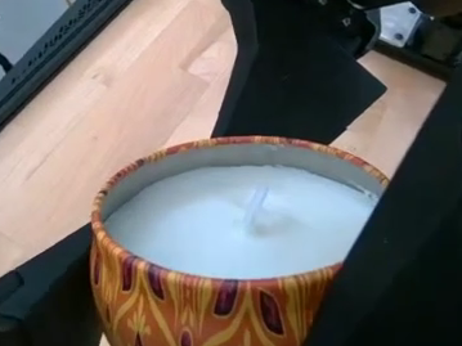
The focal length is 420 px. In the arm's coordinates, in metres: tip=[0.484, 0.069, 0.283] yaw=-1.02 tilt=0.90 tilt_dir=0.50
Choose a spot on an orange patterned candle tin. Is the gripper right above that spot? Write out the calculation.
Orange patterned candle tin: pixel (231, 216)
Spot straight below the gripper: (230, 228)
Gap right in the picture ≈ -0.004 m
Gap up in the picture ≈ -0.008 m, after correcting for the viewing angle (in raw pixels, the point is above the landing spot)
Picture right, in the arm's axes = (cos(yaw), sin(yaw)) = (cos(-1.02), sin(-1.02)) = (0.523, -0.852)
Picture up, in the arm's axes = (-sin(yaw), cos(yaw)) = (0.852, 0.523)
Move = gap right × picture right + gap up × picture up = -0.004 × (0.523, -0.852) + (-0.008) × (0.852, 0.523) = (-0.009, -0.001) m
New position = tip + move = (0.484, 0.069) + (-0.009, -0.001) = (0.475, 0.068) m
Length of the move = √((-0.009)² + (-0.001)²) = 0.009 m
Lined up (within 0.02 m)? 0.009 < 0.02, so yes
